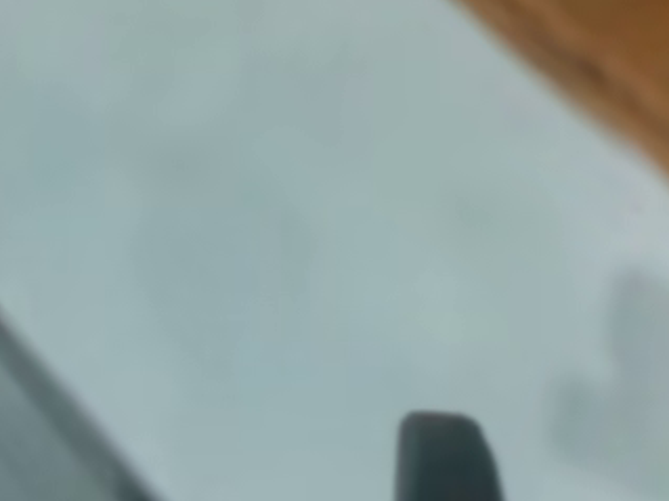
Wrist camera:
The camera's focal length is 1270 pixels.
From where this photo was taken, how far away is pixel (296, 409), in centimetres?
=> 39.8 cm
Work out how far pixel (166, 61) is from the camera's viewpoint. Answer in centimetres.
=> 40.5 cm
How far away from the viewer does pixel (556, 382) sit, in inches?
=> 14.8 in
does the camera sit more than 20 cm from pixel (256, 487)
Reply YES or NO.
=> YES
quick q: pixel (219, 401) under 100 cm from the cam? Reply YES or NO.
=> YES
